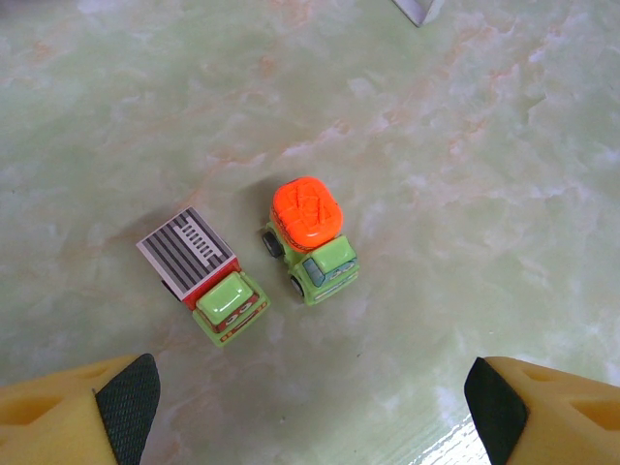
Q1. Is it left or right that the striped-roof truck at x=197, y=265 needs to move in order to be horizontally centred in the image?
A1. right

Q2. do the fingertips overshoot the striped-roof truck when the gripper goes 8 cm forward?
A2. yes

Q3. If the orange-topped car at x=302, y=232 were picked up and set down at the striped-roof truck, which way would it have moved across the image: left or right?
A3. left

